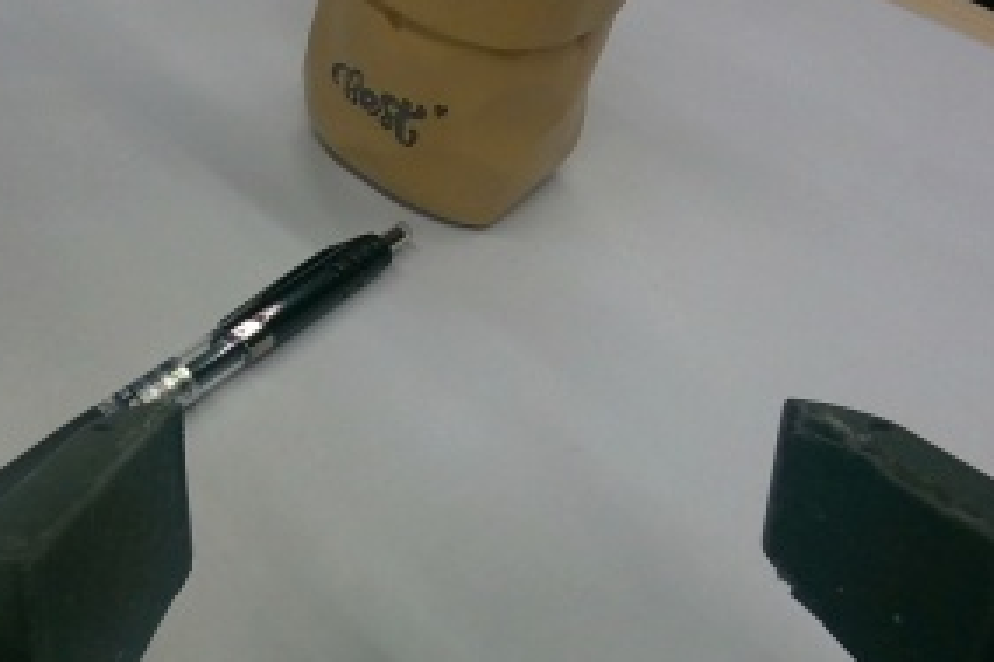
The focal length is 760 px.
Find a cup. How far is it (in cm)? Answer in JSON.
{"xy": [463, 82], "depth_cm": 18.6}
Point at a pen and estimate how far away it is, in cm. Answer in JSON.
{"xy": [246, 334], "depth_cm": 18.5}
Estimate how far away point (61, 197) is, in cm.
21.7
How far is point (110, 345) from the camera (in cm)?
18.9
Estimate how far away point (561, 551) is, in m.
0.169
